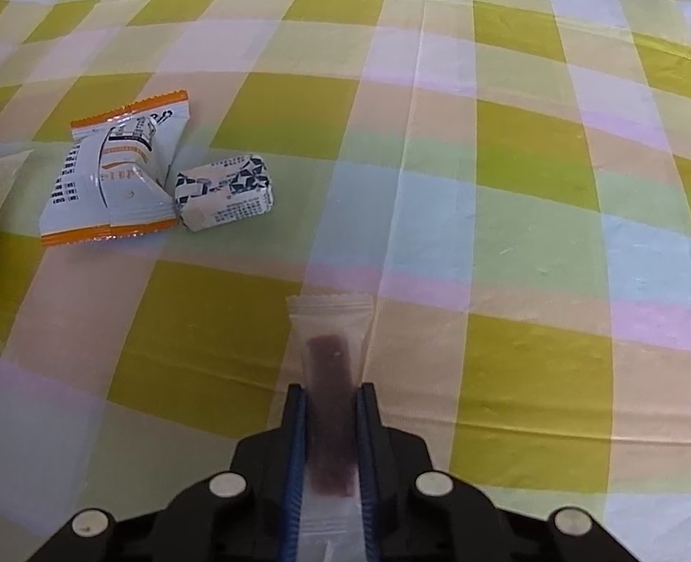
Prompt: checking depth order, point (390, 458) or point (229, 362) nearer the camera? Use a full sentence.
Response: When point (390, 458) and point (229, 362) are compared by distance to the camera, the closer is point (390, 458).

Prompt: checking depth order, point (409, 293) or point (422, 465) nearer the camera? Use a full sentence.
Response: When point (409, 293) and point (422, 465) are compared by distance to the camera, the closer is point (422, 465).

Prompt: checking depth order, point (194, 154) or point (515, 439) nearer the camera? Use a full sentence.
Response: When point (194, 154) and point (515, 439) are compared by distance to the camera, the closer is point (515, 439).

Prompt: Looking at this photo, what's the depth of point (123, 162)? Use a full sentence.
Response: The camera's distance to point (123, 162) comes out to 0.146 m.

